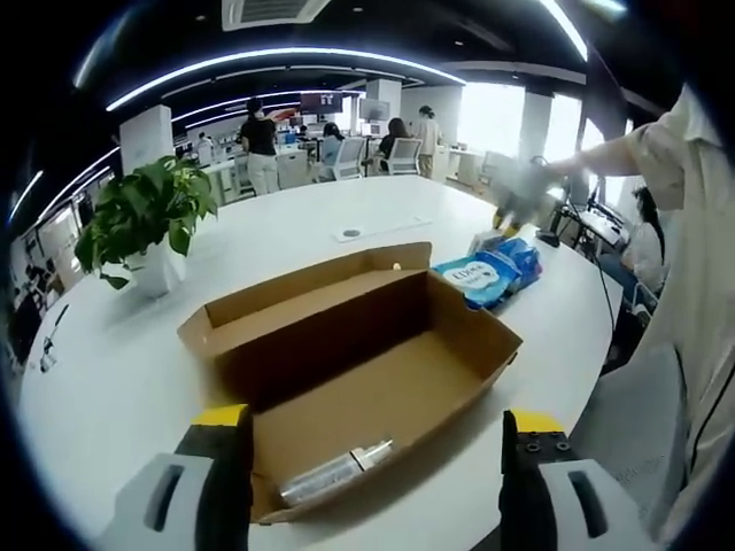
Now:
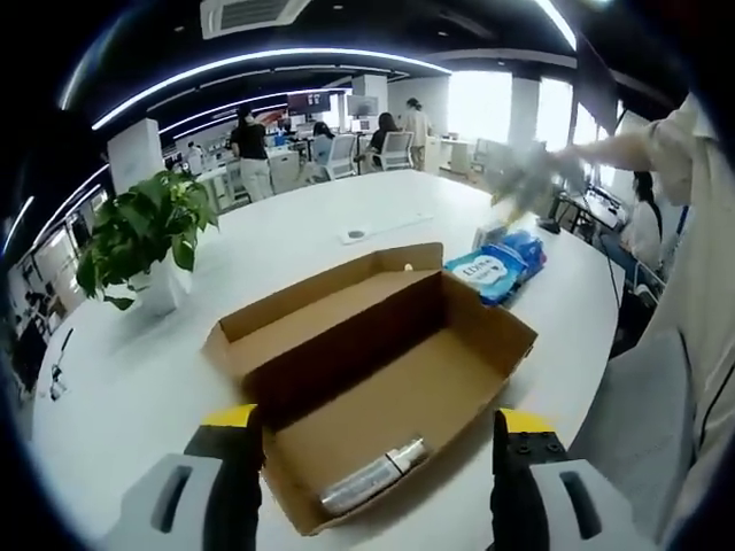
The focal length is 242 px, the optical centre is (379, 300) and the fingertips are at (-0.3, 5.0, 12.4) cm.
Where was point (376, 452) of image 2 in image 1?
[342, 448]
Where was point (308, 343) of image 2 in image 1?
[280, 332]
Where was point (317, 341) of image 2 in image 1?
[291, 331]
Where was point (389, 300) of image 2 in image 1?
[369, 295]
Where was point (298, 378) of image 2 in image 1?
[270, 367]
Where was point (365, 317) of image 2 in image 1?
[343, 311]
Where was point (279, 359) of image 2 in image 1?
[251, 346]
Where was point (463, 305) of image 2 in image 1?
[448, 308]
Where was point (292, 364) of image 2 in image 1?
[265, 353]
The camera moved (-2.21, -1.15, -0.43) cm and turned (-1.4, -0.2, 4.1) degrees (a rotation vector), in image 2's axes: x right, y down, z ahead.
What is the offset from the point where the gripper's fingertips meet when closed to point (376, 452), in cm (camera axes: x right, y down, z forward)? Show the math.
Match in image 1: (342, 448)
Lens distortion: too large to triangulate
Depth ≈ 22.1 cm
Right of the camera ≈ -0.3 cm
Down from the camera ≈ 16.2 cm
Offset = (right, down, depth) - fingertips = (-0.3, 16.2, 22.1) - (-0.3, 5.0, 12.4) = (0.0, 11.2, 9.7) cm
Would closing now pinch that exact spot? no
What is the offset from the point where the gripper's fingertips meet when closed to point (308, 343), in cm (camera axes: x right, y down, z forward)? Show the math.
Match in image 1: (280, 332)
Lens distortion: too large to triangulate
Depth ≈ 23.1 cm
Right of the camera ≈ -7.1 cm
Down from the camera ≈ 4.3 cm
Offset = (right, down, depth) - fingertips = (-7.1, 4.3, 23.1) - (-0.3, 5.0, 12.4) = (-6.8, -0.7, 10.7) cm
Would closing now pinch that exact spot? no
